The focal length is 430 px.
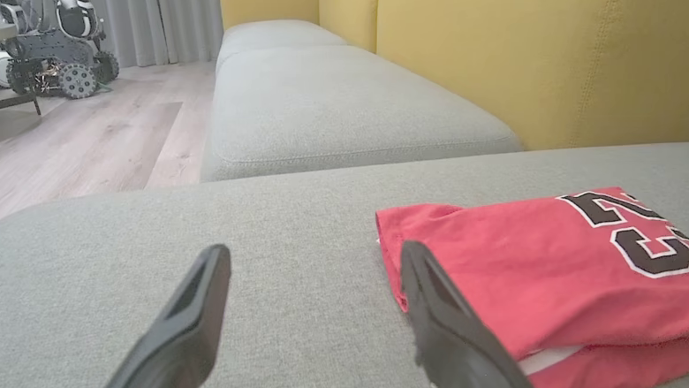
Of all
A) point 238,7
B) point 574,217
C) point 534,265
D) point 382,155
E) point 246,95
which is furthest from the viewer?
point 238,7

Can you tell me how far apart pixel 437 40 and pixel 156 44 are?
294.3 centimetres

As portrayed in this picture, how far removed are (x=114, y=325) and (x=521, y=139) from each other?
0.786 meters

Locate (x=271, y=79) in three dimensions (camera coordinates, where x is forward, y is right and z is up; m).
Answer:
(1.033, -0.174, 0.270)

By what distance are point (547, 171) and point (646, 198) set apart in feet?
0.328

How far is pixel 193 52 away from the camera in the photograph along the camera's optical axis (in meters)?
3.504

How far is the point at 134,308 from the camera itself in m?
0.296

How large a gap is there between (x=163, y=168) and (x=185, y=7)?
2.381 m

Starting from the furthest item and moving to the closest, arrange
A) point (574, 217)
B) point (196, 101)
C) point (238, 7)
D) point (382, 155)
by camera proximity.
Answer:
point (238, 7), point (196, 101), point (382, 155), point (574, 217)

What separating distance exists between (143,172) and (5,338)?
4.270ft

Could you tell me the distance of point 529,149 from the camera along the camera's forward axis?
840mm

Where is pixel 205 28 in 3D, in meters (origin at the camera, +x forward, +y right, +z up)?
(3.459, -1.118, 1.326)

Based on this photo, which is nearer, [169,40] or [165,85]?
[165,85]

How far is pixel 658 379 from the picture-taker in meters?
0.247

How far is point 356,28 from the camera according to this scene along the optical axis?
1.894 m

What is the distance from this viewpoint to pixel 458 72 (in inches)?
42.23

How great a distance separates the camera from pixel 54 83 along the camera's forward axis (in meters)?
2.475

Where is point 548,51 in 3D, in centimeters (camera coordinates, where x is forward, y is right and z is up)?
(77.1, 34.6, 24.1)

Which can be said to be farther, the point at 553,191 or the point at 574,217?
the point at 553,191

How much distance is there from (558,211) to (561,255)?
46 mm

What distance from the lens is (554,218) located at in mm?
319

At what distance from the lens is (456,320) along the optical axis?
0.267 feet

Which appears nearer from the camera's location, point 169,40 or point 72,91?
point 72,91
